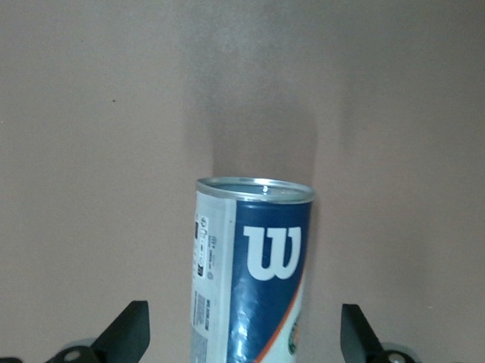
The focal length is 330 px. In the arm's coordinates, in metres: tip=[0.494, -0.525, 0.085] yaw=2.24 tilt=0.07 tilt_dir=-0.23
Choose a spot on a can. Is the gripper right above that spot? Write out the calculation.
Can: at (250, 233)
Going straight down, the gripper lands at: (249, 305)
Gap right in the picture ≈ 0.002 m
Gap up in the picture ≈ 0.042 m
Picture right, in the arm's axes = (cos(yaw), sin(yaw)) = (cos(2.24), sin(2.24)) = (-0.620, 0.784)
Picture up, in the arm's axes = (-sin(yaw), cos(yaw)) = (-0.784, -0.620)
Move = gap right * picture right + gap up * picture up = 0.002 * (-0.620, 0.784) + 0.042 * (-0.784, -0.620) = (-0.034, -0.024) m
Target = tip + move = (0.494, -0.525) + (-0.034, -0.024) = (0.460, -0.549) m
Distance to move = sqrt((-0.034)^2 + (-0.024)^2) = 0.042 m
Lined up (within 0.02 m)? 0.042 >= 0.02, so no
